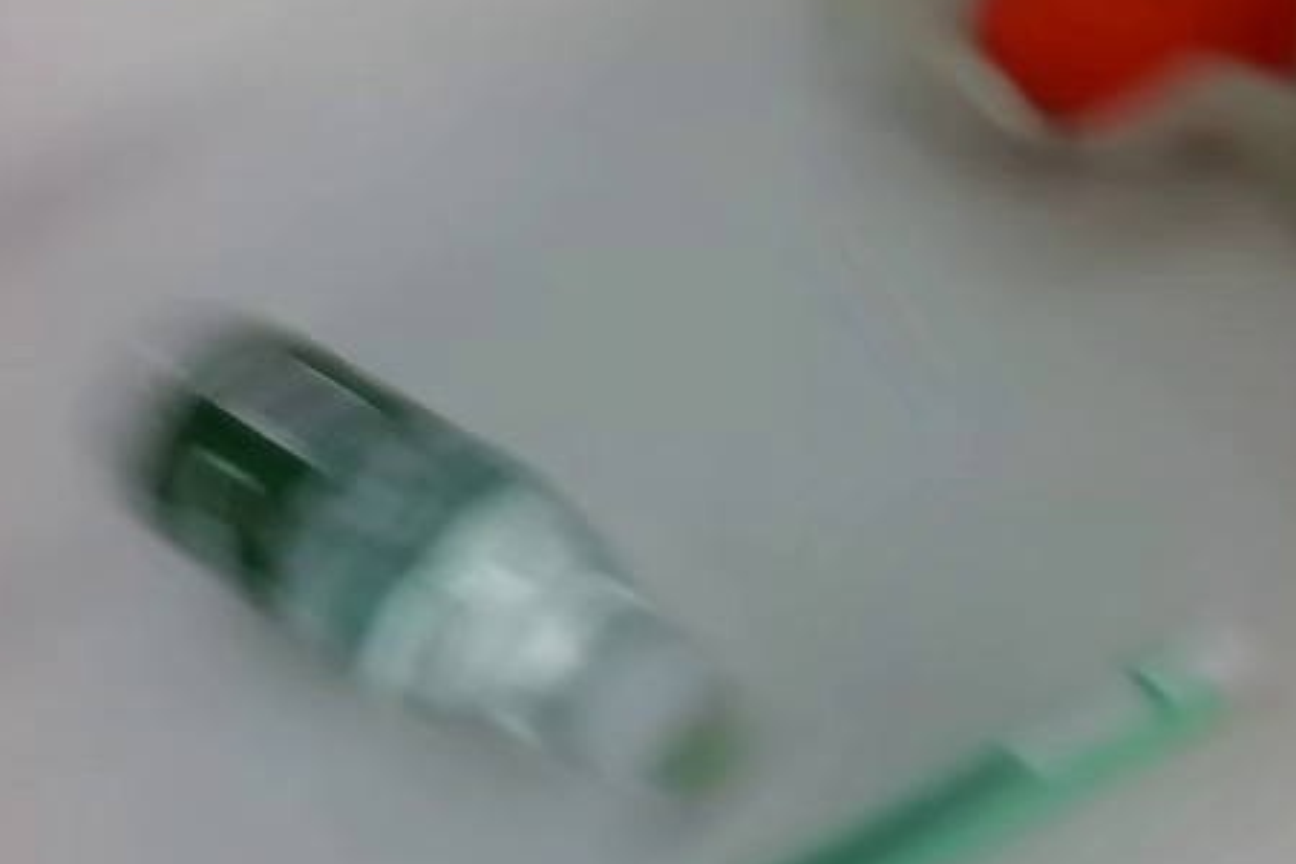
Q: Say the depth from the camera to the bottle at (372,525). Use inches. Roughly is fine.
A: I'd estimate 14 in.
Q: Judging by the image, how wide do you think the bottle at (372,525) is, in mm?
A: I'd estimate 55 mm.
